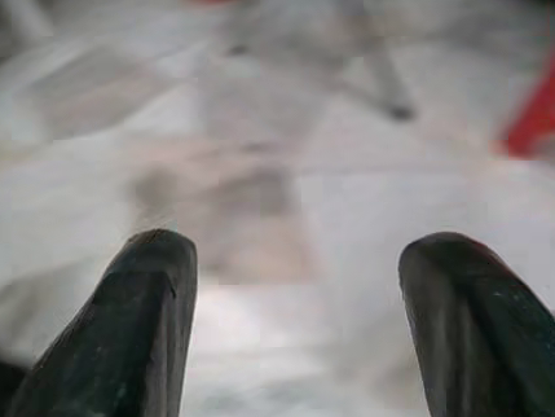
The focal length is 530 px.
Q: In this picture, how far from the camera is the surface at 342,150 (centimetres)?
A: Around 94.7 cm.
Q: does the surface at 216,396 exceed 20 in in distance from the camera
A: Yes.
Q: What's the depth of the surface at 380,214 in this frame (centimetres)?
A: Around 88.4 cm.
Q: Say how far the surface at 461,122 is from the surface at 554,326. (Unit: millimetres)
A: Around 968 mm.
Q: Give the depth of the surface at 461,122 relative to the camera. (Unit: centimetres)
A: Around 96.9 cm.
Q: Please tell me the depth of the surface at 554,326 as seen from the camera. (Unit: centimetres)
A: Around 6.6 cm.
